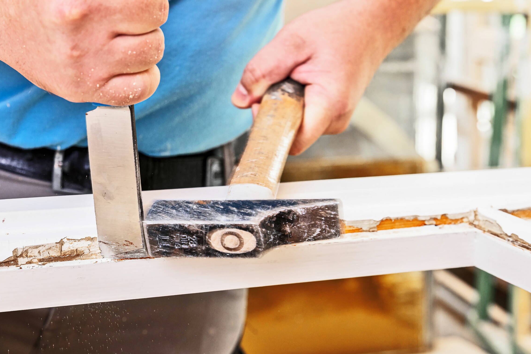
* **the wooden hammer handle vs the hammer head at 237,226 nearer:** The hammer head.
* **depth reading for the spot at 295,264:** 383 millimetres.
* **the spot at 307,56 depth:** 521 millimetres.
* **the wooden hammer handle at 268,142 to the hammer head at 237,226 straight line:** 127 millimetres.
